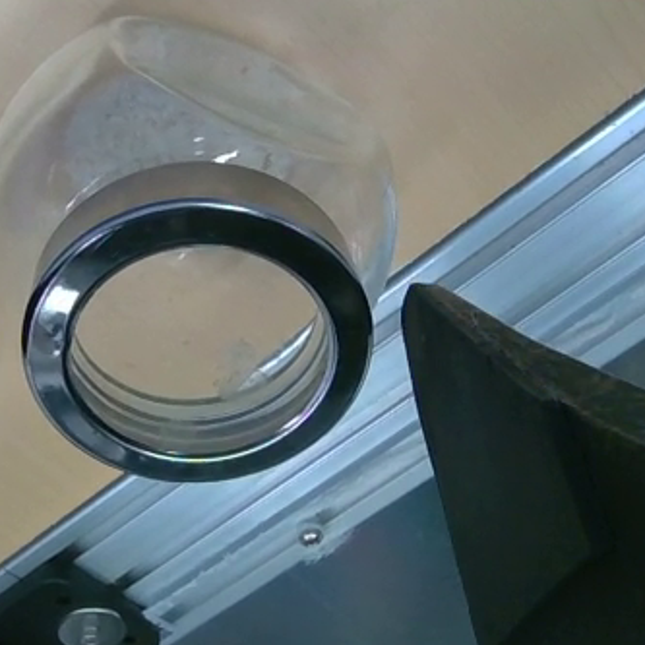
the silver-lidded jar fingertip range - 2.4 cm
